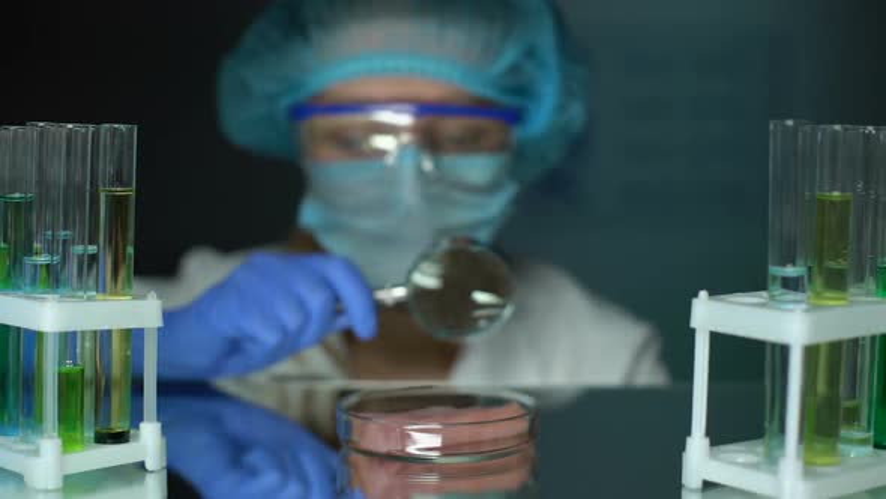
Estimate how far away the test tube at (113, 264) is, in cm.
115.7
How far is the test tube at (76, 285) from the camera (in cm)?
115.2
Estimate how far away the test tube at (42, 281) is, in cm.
115.2
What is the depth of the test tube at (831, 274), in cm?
112.2
